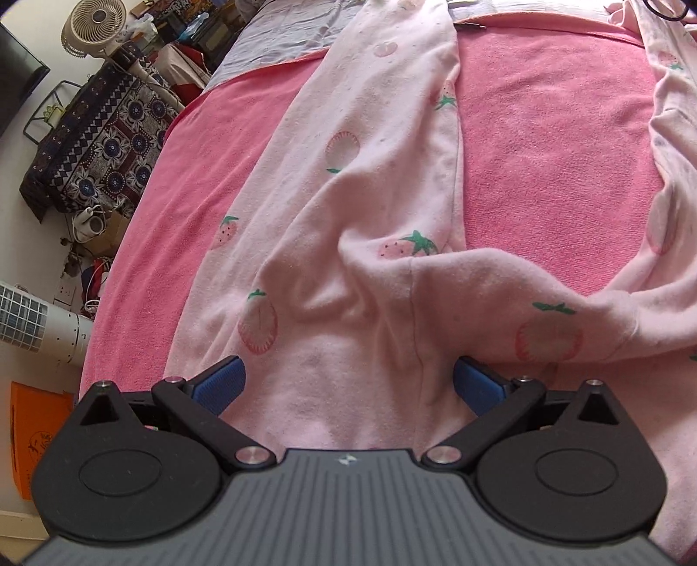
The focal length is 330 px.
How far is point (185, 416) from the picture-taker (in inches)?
2.81

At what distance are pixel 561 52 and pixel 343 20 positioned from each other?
0.318 m

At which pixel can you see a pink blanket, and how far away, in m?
(553, 144), 0.175 m

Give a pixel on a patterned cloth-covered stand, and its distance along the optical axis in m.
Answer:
[100,144], 0.876 m

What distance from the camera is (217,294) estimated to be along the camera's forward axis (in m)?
0.210

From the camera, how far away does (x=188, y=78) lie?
1.190 meters

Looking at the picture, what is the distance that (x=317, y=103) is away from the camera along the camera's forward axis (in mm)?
264

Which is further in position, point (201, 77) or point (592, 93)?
point (201, 77)

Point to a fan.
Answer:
(93, 21)

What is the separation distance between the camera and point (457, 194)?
17.6 cm

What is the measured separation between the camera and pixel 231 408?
0.542 feet

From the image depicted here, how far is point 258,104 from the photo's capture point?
0.319 m

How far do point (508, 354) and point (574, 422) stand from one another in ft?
0.216

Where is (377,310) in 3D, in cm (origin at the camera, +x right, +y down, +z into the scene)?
(1.4, 1.3, 15.9)

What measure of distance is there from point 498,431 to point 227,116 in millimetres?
386

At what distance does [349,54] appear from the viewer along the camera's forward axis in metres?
0.273

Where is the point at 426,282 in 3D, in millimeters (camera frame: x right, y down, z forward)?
(32, 0, 137)

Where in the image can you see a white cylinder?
(39, 322)

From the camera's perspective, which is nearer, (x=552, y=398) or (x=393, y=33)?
(x=552, y=398)

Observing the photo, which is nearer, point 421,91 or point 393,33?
point 421,91

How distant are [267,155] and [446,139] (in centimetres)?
14.7
